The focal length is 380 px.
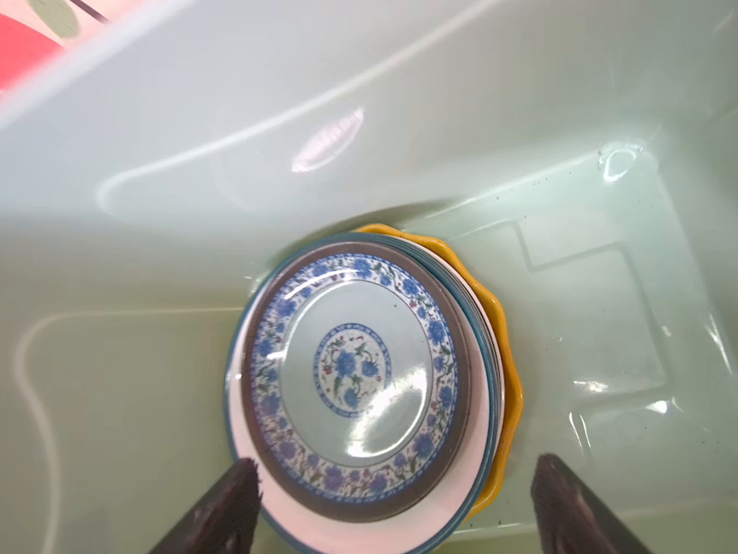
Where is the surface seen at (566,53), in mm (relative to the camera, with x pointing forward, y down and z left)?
(145, -86, -81)

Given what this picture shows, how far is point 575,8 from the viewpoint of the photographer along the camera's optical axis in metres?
0.13

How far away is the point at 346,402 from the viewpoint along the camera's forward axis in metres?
0.24

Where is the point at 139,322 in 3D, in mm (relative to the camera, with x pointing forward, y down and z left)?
(231, 25, 134)

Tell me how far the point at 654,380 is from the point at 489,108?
0.18 meters

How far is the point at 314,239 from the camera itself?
0.27 metres

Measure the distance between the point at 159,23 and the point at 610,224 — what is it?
0.25 metres

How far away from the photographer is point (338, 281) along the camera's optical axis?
0.808ft

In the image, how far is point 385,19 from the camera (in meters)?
0.12

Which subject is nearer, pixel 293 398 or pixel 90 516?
pixel 90 516

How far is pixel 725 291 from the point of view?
0.618 ft

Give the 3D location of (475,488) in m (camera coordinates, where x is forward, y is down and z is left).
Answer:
(0.199, 0.105, -0.058)

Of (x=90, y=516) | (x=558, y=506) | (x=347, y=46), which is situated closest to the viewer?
(x=558, y=506)

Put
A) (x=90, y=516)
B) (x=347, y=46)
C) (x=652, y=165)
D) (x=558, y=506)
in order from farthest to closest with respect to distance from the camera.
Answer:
(x=652, y=165) > (x=90, y=516) > (x=347, y=46) > (x=558, y=506)

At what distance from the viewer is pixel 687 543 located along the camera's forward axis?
19.4cm

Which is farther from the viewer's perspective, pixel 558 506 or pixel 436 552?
pixel 436 552

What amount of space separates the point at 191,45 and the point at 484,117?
0.416 ft

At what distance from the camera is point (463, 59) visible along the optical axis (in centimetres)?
14.1

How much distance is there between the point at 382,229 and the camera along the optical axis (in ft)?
0.83

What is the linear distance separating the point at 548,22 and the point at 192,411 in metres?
0.27

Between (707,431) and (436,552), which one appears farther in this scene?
(436,552)

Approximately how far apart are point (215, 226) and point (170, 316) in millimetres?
69

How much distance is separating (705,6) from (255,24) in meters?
0.16
